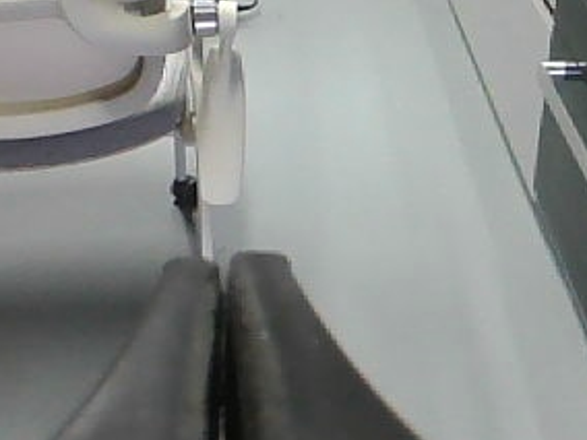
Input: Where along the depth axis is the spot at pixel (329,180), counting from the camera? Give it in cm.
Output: 193.4 centimetres.
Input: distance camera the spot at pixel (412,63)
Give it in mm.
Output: 2381 millimetres.
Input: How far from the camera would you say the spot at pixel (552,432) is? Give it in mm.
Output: 1391 millimetres.
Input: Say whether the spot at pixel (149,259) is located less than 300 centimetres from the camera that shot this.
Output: Yes.
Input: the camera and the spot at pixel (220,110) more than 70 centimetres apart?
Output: Yes.
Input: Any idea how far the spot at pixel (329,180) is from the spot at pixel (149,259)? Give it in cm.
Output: 41.0 centimetres.
